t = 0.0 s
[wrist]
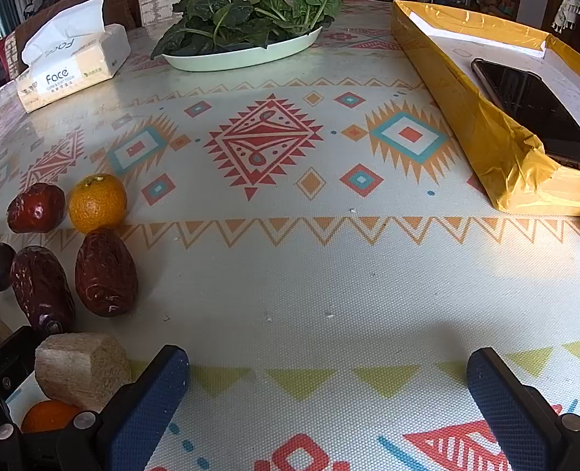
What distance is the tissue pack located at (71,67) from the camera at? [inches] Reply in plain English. Estimated at 11.6 inches.
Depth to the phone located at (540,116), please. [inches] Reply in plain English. Approximately 7.6 inches.
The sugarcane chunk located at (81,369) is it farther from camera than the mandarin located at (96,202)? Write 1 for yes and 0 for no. 0
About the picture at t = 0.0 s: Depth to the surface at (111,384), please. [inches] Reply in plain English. Somewhere near 4.0 inches.
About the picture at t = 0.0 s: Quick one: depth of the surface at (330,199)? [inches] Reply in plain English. 6.5 inches from the camera.
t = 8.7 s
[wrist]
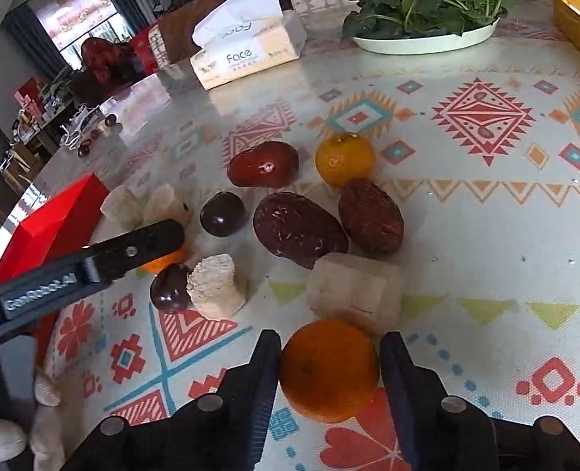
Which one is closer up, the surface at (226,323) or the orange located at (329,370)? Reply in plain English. The orange located at (329,370) sits closer.
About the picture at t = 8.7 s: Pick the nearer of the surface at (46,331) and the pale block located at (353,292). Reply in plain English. Should be the pale block located at (353,292).
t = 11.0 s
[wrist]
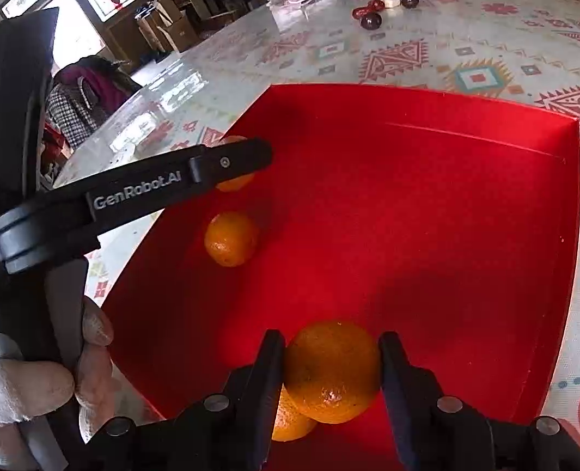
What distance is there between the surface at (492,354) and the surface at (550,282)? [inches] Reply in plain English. The distance is about 1.9 inches.
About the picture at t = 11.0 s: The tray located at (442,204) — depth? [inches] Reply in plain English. Approximately 6.9 inches.
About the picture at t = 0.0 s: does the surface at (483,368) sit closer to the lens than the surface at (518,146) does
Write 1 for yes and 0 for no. 1
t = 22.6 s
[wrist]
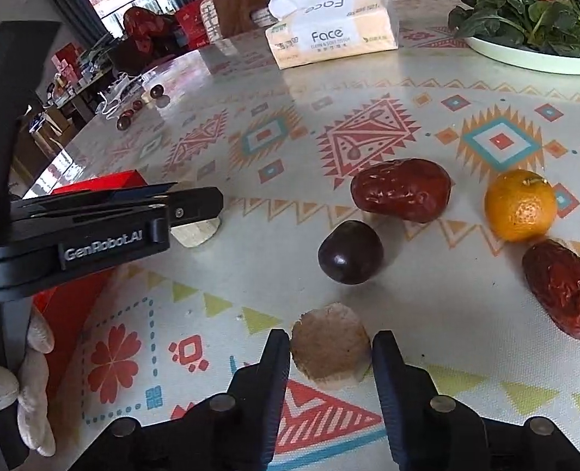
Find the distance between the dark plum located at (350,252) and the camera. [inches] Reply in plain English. I'd estimate 5.4 inches.
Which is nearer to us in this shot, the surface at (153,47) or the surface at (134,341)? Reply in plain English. Going with the surface at (134,341).
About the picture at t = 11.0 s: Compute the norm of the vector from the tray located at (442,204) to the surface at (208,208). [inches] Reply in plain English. It comes to 6.5 inches.
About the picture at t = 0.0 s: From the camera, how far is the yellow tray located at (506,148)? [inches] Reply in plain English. I'd estimate 5.2 inches.
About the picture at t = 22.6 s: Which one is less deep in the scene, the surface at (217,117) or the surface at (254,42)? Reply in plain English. It's the surface at (217,117).
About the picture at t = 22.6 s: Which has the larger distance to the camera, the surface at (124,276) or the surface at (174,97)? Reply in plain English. The surface at (174,97) is the more distant one.
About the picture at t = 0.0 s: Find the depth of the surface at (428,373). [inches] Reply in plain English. It's roughly 4.2 inches from the lens.
